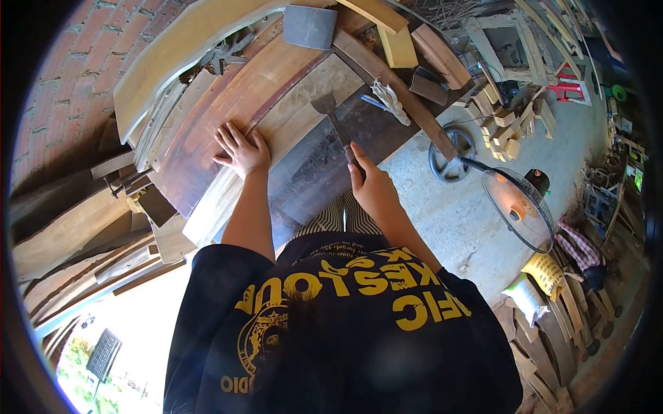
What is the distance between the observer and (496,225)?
159.1cm

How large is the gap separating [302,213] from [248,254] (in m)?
0.30

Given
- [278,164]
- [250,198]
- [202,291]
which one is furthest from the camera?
[278,164]

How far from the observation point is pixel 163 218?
668 mm

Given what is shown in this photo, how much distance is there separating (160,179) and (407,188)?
135.7cm

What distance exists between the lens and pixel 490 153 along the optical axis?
4.248 feet

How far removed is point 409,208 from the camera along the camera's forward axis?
1.43 m

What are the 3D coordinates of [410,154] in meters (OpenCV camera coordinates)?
(0.494, -0.342, 1.281)

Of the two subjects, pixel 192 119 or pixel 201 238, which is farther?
pixel 201 238

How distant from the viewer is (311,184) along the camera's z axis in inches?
20.76

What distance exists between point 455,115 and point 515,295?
2494mm

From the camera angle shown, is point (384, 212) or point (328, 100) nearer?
point (384, 212)

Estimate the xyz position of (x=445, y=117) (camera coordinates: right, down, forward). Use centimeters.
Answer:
(72.8, -59.1, 115.5)

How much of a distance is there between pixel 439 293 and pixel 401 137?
390mm

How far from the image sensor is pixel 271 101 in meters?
0.42

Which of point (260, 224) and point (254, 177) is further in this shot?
point (254, 177)

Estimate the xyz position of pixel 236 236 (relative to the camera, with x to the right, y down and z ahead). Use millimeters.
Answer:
(-143, 42, 289)

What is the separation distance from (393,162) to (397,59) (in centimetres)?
95.1

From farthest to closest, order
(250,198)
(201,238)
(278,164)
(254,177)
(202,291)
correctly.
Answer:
1. (201,238)
2. (278,164)
3. (254,177)
4. (250,198)
5. (202,291)

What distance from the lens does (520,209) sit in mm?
592

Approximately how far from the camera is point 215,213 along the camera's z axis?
53.2 centimetres

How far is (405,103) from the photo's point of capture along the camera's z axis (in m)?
0.43

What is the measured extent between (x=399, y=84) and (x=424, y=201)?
115.4 cm
